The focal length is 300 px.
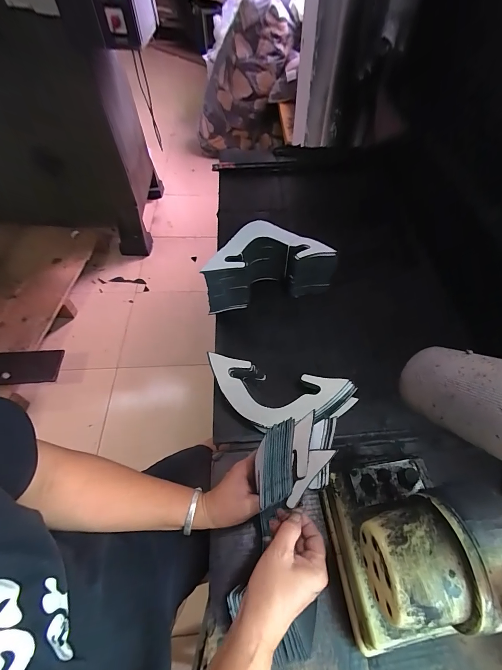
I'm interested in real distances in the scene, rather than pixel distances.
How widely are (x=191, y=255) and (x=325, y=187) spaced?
1122mm

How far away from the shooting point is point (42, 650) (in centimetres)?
19.4

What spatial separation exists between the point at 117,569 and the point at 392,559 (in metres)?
0.298

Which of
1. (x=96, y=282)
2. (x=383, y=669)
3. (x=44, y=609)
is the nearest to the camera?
(x=44, y=609)

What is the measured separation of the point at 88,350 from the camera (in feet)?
5.362

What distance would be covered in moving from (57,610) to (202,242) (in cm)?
203.4

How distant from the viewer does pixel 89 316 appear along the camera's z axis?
1779 mm

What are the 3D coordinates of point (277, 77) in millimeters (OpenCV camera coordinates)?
(219, -1728, 2304)

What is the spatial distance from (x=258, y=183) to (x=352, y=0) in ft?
1.860

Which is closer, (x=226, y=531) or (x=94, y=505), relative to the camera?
(x=94, y=505)

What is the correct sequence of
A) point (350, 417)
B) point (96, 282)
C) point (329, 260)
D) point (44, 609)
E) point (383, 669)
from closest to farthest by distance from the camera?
point (44, 609), point (383, 669), point (350, 417), point (329, 260), point (96, 282)

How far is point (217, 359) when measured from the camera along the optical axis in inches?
22.53

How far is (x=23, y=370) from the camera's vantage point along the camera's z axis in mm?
1362

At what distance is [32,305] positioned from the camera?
165.1cm

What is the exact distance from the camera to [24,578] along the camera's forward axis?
211 mm

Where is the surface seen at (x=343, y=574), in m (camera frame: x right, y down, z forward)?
(0.126, 0.324, 0.356)

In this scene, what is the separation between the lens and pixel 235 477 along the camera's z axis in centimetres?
39.3

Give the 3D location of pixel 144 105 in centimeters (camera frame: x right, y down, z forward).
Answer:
(-66.3, -146.4, 228.3)

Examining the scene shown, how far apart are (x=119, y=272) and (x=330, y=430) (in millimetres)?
1866

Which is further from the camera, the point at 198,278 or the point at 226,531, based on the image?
the point at 198,278

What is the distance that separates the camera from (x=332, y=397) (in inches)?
19.98

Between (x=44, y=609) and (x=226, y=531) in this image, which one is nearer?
(x=44, y=609)

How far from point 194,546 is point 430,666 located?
1.211 ft
